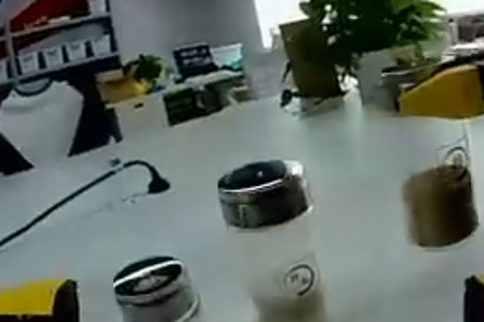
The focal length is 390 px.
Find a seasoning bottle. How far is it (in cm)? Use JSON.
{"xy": [265, 198], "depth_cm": 21.1}
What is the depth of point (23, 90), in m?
1.09
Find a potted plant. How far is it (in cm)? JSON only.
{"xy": [376, 23], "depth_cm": 93.1}
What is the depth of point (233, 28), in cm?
494.9
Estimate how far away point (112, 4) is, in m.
4.76
